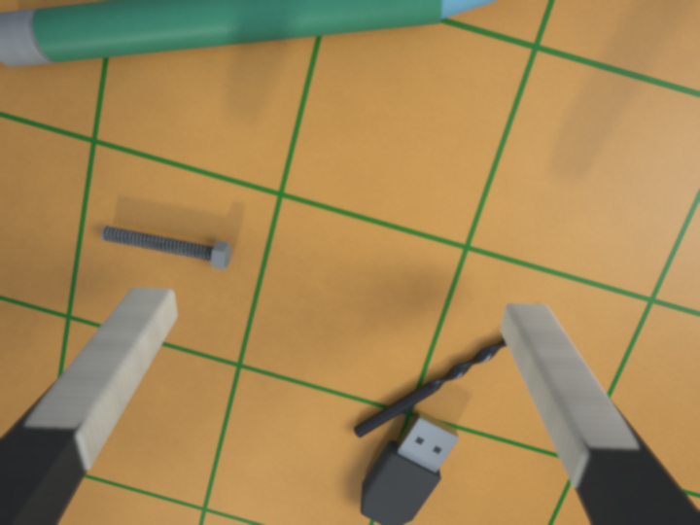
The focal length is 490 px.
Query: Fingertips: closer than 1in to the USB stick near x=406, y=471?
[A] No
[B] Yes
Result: A
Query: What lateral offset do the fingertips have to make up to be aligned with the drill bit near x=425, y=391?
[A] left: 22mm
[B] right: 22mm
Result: B
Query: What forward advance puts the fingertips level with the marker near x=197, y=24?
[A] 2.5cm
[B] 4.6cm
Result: A
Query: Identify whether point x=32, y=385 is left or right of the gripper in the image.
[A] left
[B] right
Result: A
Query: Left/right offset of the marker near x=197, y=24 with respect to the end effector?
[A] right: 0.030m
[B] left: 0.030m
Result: B
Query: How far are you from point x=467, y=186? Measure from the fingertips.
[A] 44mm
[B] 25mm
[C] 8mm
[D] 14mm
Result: A
